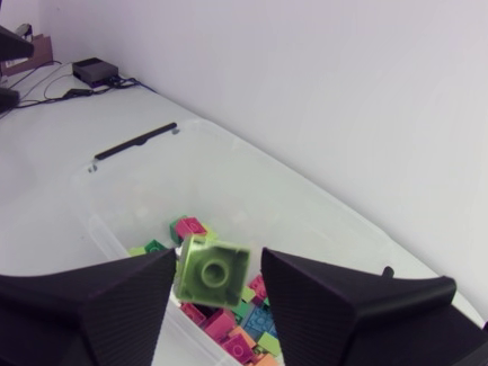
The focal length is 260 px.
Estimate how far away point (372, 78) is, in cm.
36.0
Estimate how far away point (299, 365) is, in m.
0.074
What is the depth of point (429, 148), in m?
0.335
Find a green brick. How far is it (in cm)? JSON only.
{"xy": [213, 260], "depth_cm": 12.0}
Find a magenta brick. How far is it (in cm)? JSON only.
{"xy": [236, 346], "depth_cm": 23.6}
